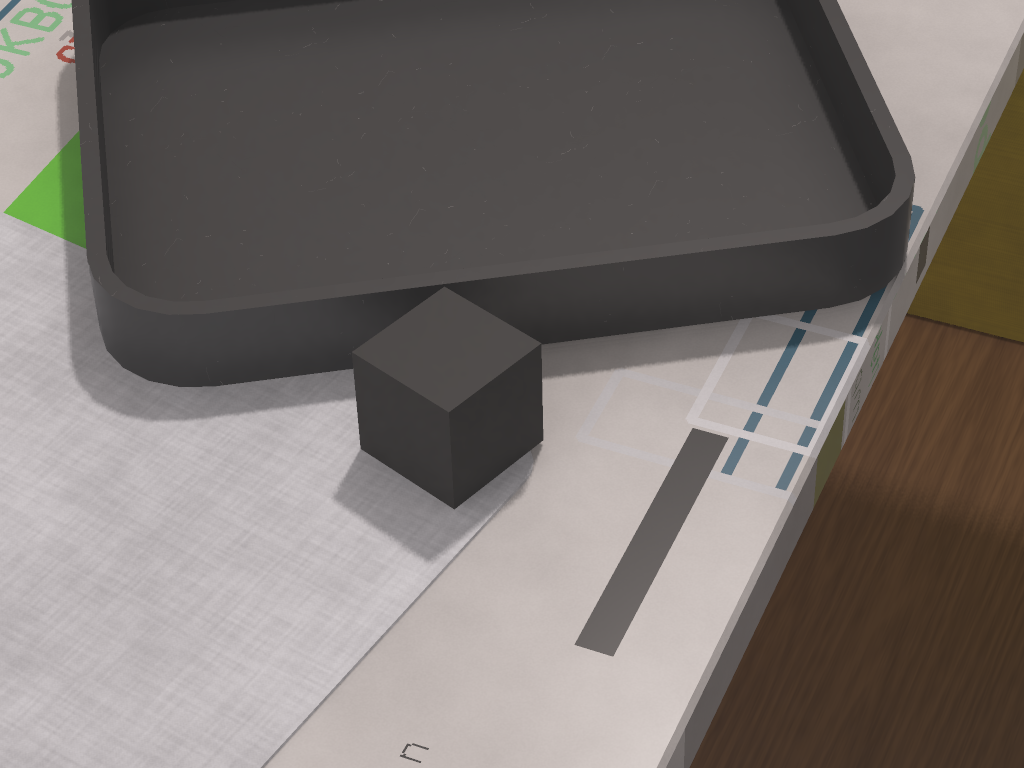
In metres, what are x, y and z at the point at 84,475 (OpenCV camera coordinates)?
(-0.140, 0.030, 0.810)

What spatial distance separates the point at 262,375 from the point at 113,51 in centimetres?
20.7

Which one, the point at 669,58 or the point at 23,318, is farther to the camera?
the point at 669,58

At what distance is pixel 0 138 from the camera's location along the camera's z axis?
0.951 metres

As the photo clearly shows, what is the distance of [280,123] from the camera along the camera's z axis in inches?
37.24

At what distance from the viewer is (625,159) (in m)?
0.924

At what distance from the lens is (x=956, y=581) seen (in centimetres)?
184.3

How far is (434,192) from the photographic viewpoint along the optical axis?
912 mm

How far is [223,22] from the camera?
39.27 inches

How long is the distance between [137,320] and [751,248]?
0.209 m

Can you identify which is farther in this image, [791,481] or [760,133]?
[760,133]

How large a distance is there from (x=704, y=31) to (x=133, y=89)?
0.745 feet

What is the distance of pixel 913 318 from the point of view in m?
2.065

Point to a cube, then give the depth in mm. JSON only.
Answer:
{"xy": [449, 396], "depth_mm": 771}

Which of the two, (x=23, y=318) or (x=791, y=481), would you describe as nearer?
(x=791, y=481)

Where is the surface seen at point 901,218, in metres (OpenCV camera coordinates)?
(0.135, -0.058, 0.857)

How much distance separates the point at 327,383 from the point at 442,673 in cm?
13.6

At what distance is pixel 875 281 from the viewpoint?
865 mm
